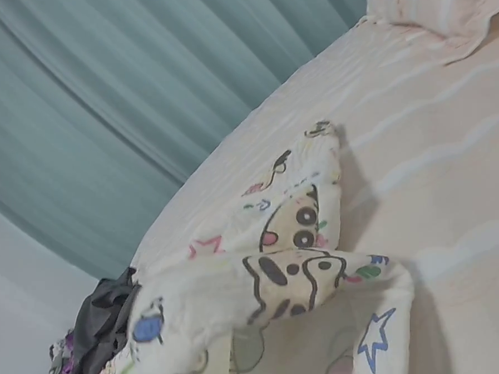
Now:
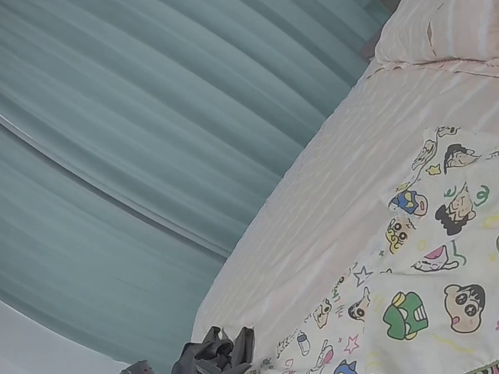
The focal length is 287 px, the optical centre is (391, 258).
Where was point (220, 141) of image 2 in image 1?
[199, 63]
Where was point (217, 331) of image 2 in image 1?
[132, 273]
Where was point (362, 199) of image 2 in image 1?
[247, 187]
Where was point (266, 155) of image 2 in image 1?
[245, 87]
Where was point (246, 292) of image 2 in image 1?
[166, 239]
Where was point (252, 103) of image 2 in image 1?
[241, 27]
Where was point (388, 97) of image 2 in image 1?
[348, 57]
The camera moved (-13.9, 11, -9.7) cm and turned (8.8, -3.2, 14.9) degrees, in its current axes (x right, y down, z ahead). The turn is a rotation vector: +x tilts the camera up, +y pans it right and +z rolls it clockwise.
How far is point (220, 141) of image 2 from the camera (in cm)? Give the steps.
In image 1: (199, 63)
Lens distortion: too large to triangulate
Depth ~ 130.0 cm
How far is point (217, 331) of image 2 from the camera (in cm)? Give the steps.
In image 1: (132, 273)
Lens distortion: too large to triangulate
Depth ~ 76.3 cm
